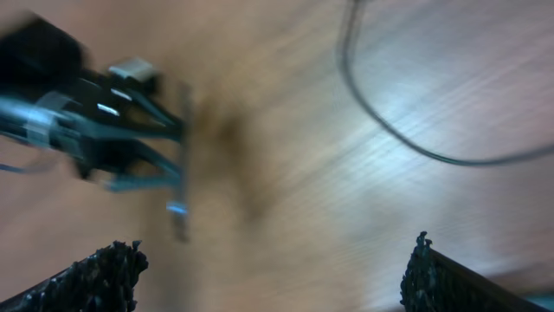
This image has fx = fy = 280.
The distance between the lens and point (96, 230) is 53 cm.
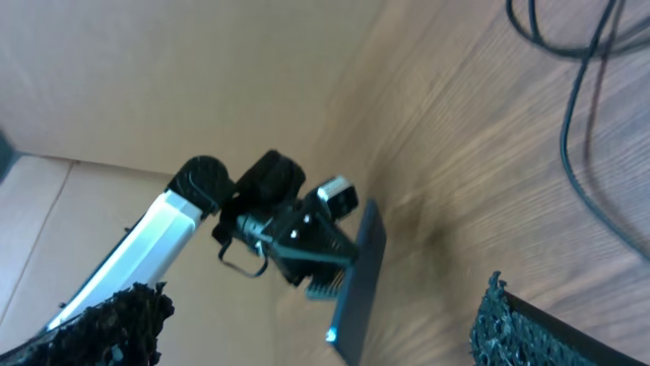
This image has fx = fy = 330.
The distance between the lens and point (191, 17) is 62 cm.
